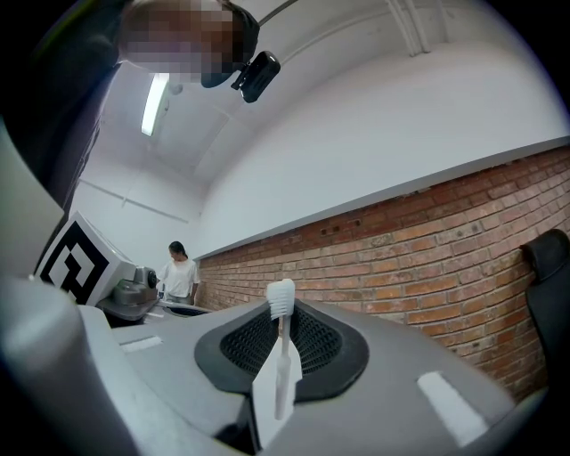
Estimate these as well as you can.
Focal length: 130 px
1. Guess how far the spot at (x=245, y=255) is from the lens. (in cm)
The spot at (x=245, y=255) is at a depth of 119.2 centimeters.
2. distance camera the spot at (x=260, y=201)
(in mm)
The z-distance from the camera to the spot at (x=260, y=201) is 1029 millimeters.
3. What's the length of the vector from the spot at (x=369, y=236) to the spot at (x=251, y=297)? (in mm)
The distance of the spot at (x=369, y=236) from the spot at (x=251, y=297) is about 915 millimeters.
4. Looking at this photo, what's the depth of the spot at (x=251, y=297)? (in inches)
From where the picture was taken, the spot at (x=251, y=297) is about 38.0 inches away.
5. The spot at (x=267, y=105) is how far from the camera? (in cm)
In this image, the depth of the spot at (x=267, y=105) is roughly 139.5 centimeters.
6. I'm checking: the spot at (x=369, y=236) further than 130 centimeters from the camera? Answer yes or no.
No
